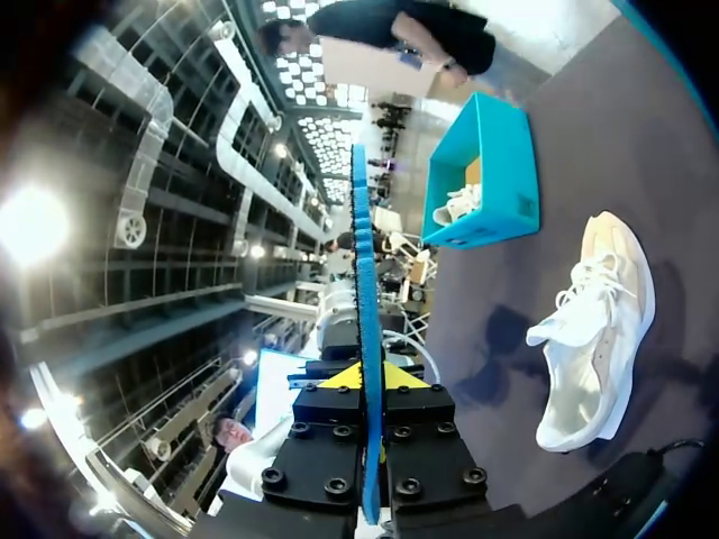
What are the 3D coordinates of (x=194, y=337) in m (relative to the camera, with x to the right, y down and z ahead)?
(-4.042, 1.376, 4.044)

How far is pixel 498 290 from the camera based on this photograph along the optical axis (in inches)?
19.53

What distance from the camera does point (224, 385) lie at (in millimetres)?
4887

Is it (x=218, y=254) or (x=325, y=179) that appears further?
(x=325, y=179)

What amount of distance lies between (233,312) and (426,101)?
23.752 ft

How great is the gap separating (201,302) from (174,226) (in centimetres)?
201.4

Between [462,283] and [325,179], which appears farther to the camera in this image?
[325,179]

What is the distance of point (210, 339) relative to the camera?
4655 millimetres

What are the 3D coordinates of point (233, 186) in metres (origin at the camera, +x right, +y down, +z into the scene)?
(-3.537, -2.219, 4.823)

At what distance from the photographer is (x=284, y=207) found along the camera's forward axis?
6896mm

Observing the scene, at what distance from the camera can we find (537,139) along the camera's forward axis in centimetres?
35.1

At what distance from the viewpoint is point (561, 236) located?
307mm

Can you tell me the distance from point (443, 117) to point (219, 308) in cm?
628.9

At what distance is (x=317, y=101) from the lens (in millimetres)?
5403

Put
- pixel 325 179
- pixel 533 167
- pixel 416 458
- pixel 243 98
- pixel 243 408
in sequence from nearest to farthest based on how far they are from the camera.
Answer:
1. pixel 416 458
2. pixel 533 167
3. pixel 243 98
4. pixel 243 408
5. pixel 325 179

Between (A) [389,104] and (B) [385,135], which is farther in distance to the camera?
(B) [385,135]

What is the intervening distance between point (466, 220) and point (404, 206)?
507.6cm

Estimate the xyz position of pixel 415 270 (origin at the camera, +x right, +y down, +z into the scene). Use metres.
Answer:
(0.400, -0.061, 2.358)

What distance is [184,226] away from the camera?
357.8 centimetres

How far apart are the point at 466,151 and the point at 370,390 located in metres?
0.731

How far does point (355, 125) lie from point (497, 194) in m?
7.262

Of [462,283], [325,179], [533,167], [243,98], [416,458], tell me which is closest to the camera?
[416,458]

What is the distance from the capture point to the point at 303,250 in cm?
741.9
